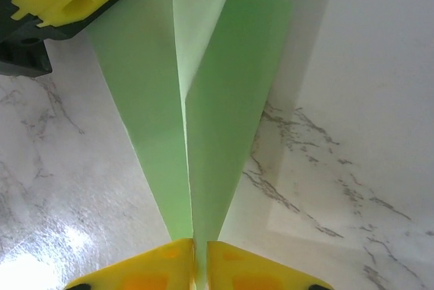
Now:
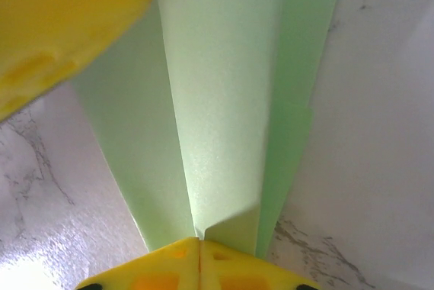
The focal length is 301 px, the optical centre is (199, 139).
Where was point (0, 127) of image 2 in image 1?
[15, 77]
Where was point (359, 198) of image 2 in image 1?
[320, 66]
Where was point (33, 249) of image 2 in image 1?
[51, 184]
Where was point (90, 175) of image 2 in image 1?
[96, 102]
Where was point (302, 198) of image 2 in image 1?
[275, 77]
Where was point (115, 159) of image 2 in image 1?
[117, 82]
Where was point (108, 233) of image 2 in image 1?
[115, 152]
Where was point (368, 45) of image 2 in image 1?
out of view
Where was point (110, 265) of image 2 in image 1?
[119, 182]
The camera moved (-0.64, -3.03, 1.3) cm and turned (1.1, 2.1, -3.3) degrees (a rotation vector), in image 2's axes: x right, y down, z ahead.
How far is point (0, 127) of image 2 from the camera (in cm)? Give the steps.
Same point in image 1: (15, 77)
Lens distortion: small
With the camera's turn undone = (15, 77) rotated by (-1.1, -2.1, 3.3) degrees = (4, 71)
Disparity in y = 71 - 127 = -56 px
Pixels from centre = 71 - 139 = -68 px
Depth = (focal length * move down - pixels from centre * move ahead) / disparity = (301 * (-3.03) - (-68) * 1.3) / (-56) = (-912.03 - (-88.4)) / (-56) = -823.63 / (-56) = 14.7 cm
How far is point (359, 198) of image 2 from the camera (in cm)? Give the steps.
Same point in image 1: (320, 66)
Lens distortion: small
With the camera's turn undone = (320, 66) rotated by (-1.1, -2.1, 3.3) degrees = (311, 80)
Disparity in y = 80 - 198 = -118 px
Pixels from centre = 80 - 139 = -59 px
Depth = (focal length * move down - pixels from centre * move ahead) / disparity = (301 * (-3.03) - (-59) * 1.3) / (-118) = (-912.03 - (-76.7)) / (-118) = -835.33 / (-118) = 7.1 cm
